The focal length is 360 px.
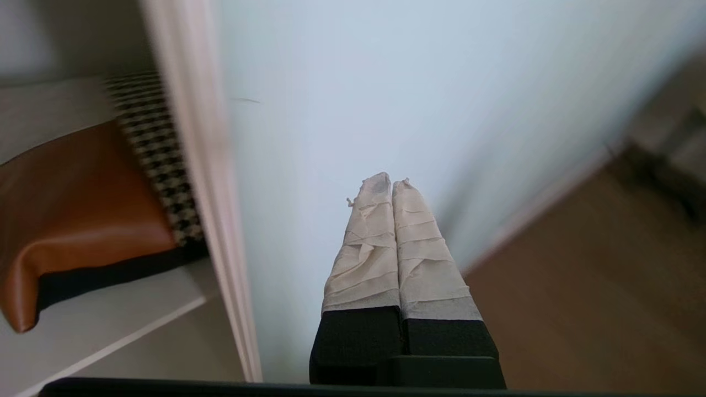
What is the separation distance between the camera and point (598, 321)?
122.5 centimetres

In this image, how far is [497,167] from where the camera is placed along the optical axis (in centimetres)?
70.6

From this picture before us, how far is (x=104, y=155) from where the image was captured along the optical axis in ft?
1.60

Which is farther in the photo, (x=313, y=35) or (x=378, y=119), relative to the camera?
(x=378, y=119)

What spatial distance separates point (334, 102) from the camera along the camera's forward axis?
28.9cm

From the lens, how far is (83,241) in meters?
0.39

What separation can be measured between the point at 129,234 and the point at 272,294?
0.591 ft

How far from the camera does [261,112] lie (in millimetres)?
248

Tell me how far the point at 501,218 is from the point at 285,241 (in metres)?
0.88

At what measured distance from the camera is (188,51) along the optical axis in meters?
0.19

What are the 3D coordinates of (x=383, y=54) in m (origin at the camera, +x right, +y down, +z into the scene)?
(0.026, -0.122, 0.292)

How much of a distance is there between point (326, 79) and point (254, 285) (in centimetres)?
23.5

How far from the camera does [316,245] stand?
0.42m

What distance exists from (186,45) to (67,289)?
0.38 meters

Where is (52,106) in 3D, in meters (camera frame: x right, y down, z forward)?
(-0.481, -0.157, 0.568)

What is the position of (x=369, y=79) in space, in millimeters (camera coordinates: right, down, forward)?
(15, -104, 299)

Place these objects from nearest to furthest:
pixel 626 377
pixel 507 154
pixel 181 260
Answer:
1. pixel 181 260
2. pixel 507 154
3. pixel 626 377

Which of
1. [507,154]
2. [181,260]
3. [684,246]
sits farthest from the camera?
[684,246]

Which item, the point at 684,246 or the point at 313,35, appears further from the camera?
the point at 684,246

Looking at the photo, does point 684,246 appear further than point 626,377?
Yes

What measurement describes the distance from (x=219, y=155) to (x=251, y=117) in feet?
0.11

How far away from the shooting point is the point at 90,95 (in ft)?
1.95

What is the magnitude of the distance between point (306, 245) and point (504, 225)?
3.306 feet
